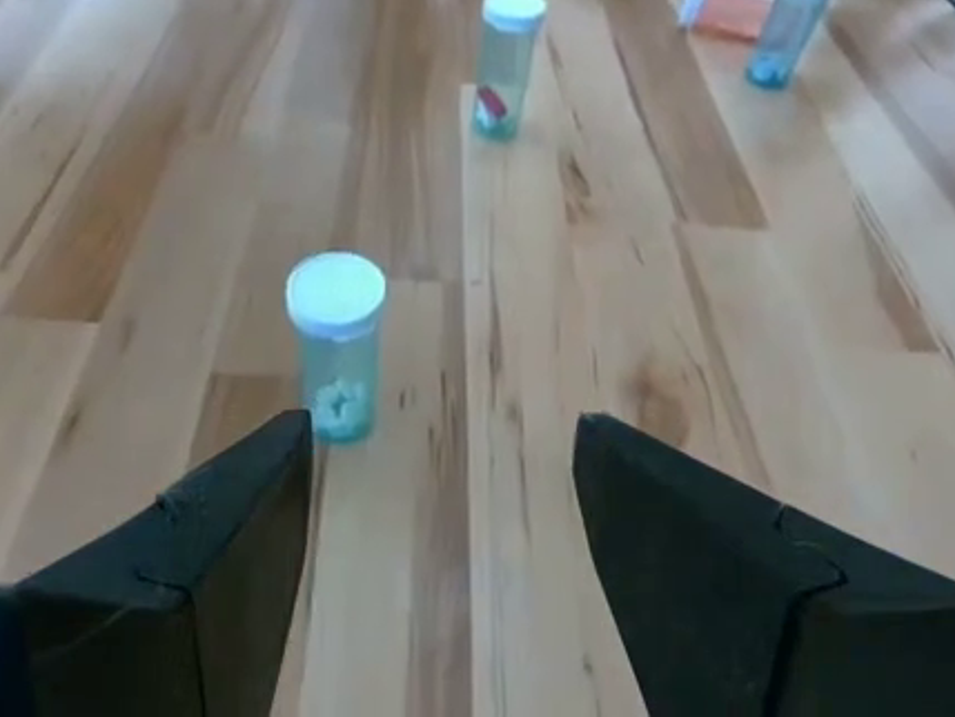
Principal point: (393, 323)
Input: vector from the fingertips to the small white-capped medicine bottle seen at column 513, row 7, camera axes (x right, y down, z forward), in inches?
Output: (1.6, -5.9, 7.4)
